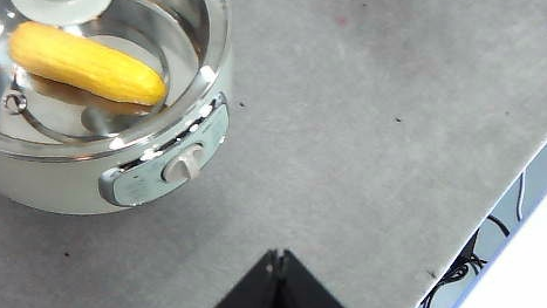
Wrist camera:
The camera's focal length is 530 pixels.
Q1. Say someone nudges the yellow corn straight away from the middle of the picture. Would it slide right or left?
A1. left

Q2. Would the yellow corn be left of centre in a horizontally flipped copy of this image?
A2. no

